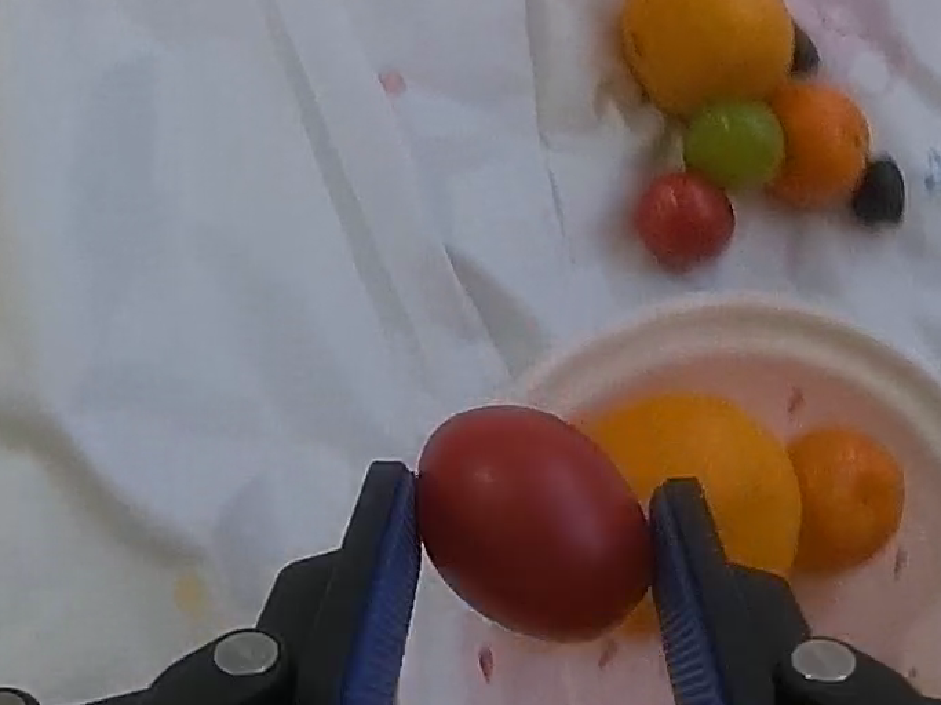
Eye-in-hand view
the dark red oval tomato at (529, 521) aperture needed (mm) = 37
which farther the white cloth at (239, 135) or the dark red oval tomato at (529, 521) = white cloth
